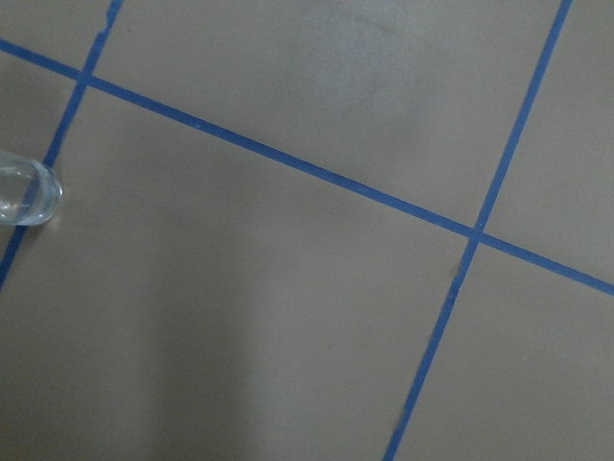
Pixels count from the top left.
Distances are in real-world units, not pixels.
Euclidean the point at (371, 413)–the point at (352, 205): 0.202m
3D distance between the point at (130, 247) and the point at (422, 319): 0.286m
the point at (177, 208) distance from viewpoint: 0.416m
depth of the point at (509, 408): 0.439m
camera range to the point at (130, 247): 0.413m
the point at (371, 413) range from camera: 0.429m
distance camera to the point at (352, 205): 0.428m
